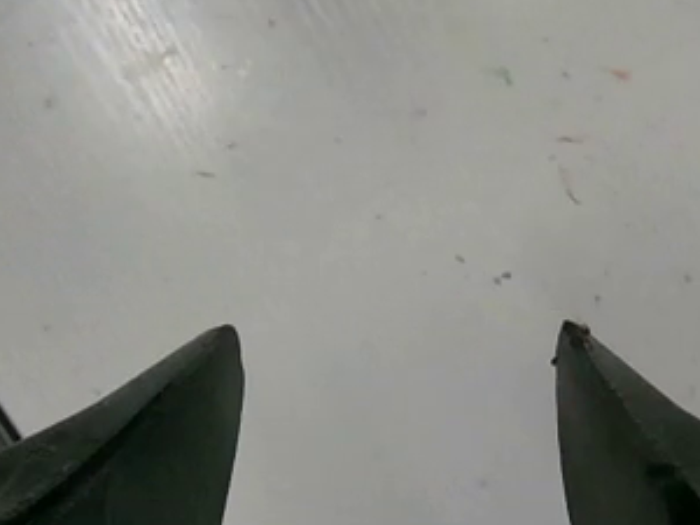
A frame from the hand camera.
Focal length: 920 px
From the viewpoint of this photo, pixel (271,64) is 31.0 cm away.
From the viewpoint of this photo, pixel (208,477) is 13.1 cm away.
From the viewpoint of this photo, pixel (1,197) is 33.0 cm away.
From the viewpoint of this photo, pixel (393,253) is 31.7 cm away.
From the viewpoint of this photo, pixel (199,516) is 12.7 cm away.
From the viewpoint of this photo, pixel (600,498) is 10.6 cm away.
